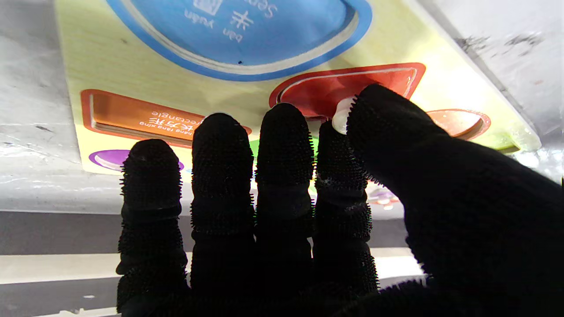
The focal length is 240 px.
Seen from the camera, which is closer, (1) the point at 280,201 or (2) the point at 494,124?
(1) the point at 280,201

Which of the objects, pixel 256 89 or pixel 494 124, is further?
pixel 494 124

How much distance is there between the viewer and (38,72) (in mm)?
74

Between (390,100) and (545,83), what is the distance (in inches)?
2.97

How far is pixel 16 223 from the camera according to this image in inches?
13.66

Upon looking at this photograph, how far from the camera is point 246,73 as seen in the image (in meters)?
0.07

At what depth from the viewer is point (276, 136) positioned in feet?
0.27

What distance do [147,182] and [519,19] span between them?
12.6 centimetres

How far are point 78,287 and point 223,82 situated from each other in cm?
48.3

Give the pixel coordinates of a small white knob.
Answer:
[341, 115]

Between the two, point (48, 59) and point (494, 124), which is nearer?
point (48, 59)

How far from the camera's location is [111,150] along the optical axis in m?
0.13

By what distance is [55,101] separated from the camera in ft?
0.29

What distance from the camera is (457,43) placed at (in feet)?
0.23

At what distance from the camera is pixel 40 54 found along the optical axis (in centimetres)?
6.7

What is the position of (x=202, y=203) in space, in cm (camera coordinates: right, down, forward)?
(-2.8, 1.6, 9.1)

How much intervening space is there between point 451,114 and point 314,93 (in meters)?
0.07

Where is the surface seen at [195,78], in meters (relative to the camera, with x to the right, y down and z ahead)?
(-0.026, -0.026, 0.075)
